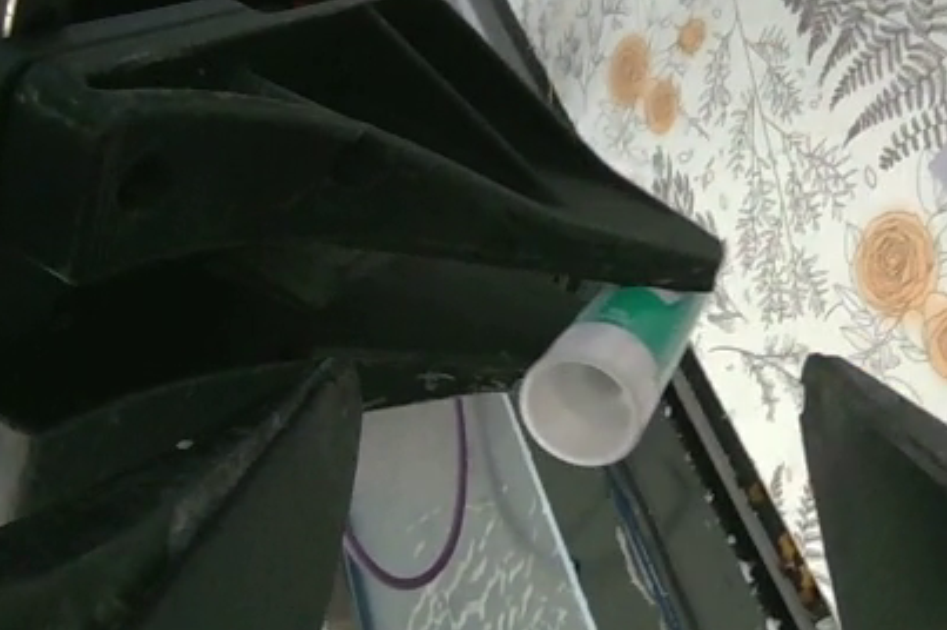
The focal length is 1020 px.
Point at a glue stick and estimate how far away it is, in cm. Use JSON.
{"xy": [600, 374], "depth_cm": 15.8}
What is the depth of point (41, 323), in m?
0.129
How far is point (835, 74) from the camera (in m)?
0.415
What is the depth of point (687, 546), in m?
0.473
